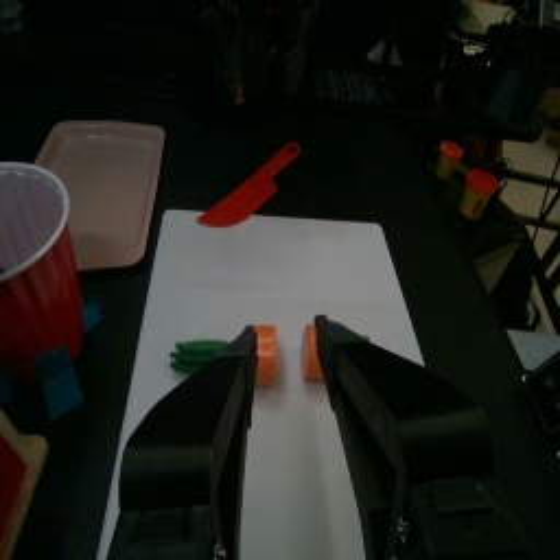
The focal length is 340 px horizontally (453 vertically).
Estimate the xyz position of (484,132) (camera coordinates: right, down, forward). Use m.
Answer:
(0.339, -0.188, 0.566)

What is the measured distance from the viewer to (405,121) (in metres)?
0.527

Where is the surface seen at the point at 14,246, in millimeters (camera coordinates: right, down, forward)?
(-192, -20, 244)

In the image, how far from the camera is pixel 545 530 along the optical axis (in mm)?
247

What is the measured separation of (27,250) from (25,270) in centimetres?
7.4

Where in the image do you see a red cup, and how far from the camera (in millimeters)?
(33, 241), 248 millimeters

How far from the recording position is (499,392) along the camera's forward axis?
0.301 metres

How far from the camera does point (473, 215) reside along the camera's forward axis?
0.684 metres

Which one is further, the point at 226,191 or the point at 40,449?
the point at 226,191

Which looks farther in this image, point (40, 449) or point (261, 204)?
point (261, 204)

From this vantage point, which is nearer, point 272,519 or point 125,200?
point 272,519

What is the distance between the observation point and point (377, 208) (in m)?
0.411

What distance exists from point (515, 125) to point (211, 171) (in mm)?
501

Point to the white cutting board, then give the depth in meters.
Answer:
[285,263], 0.346 meters

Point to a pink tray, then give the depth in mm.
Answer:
[99,158], 391 mm

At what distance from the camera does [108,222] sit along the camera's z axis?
1.128ft

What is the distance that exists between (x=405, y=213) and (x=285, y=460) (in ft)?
0.896

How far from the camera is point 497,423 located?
28.5 centimetres

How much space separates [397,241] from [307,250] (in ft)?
0.350

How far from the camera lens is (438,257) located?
0.382 metres
